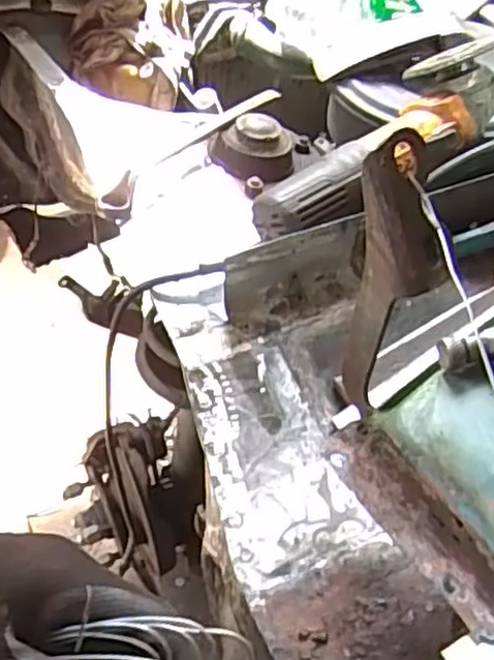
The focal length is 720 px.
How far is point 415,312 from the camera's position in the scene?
56.9cm

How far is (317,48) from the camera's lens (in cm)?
92.3

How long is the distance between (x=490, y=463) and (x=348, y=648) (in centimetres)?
16.1

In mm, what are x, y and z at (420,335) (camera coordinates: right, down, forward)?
(127, 3, 539)

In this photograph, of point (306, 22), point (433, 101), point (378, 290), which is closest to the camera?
point (378, 290)

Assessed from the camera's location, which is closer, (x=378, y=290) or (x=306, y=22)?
(x=378, y=290)

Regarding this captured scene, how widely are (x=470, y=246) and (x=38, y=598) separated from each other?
43.7cm

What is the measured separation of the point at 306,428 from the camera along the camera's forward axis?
0.519 m

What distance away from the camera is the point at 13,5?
911mm

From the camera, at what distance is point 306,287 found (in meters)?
0.564

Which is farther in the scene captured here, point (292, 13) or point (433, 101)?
point (292, 13)

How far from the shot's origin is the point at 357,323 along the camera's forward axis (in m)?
0.391

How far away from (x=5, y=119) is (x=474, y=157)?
0.673 metres

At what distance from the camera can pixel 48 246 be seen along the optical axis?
1305 mm

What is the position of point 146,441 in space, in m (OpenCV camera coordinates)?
(-0.147, 0.160, 1.051)

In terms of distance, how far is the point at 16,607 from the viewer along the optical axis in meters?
0.261

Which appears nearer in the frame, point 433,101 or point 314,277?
point 314,277

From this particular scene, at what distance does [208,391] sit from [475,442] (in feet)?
0.680

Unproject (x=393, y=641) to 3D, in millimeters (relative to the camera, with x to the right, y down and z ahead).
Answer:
(85, 181, 432)

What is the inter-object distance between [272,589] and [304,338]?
177 millimetres

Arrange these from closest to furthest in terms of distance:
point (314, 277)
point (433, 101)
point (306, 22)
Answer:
point (314, 277) < point (433, 101) < point (306, 22)

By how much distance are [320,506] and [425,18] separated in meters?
0.533

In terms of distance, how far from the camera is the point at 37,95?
0.871m
